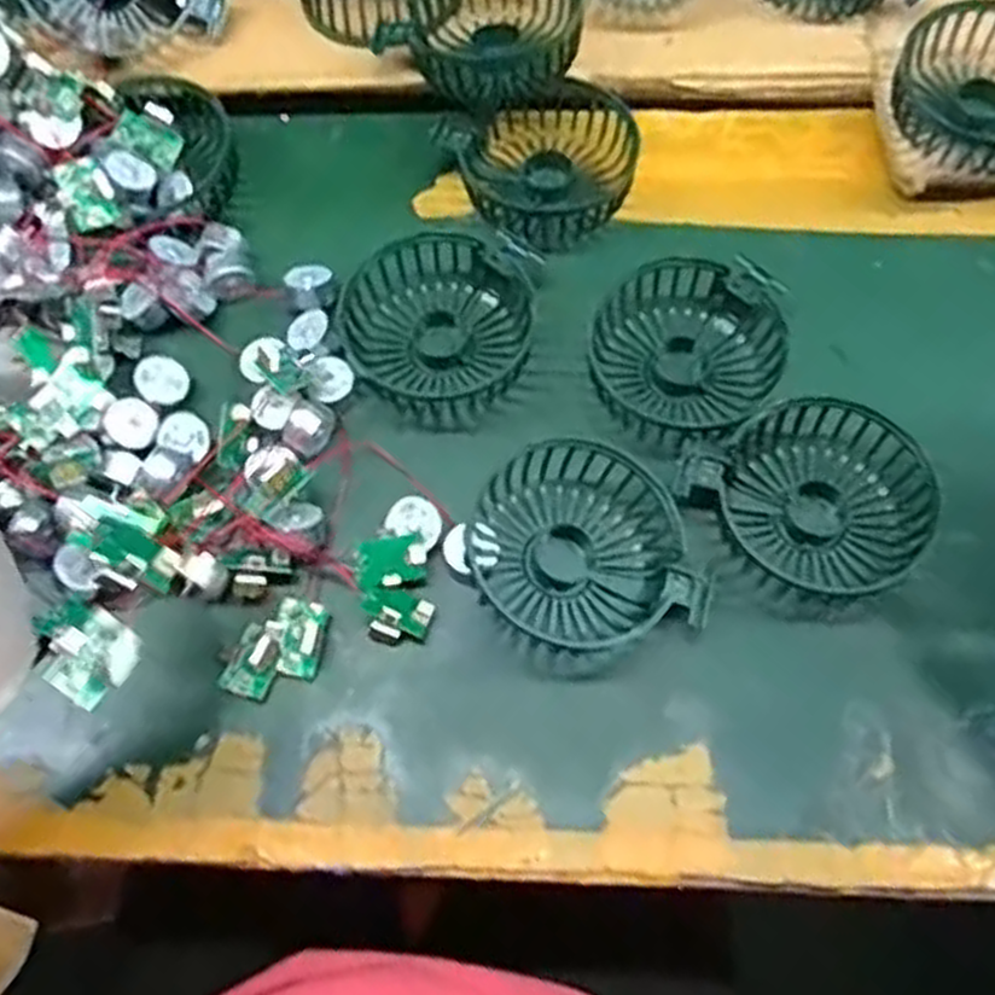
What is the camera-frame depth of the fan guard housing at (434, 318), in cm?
44.9
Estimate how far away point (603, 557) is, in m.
0.39
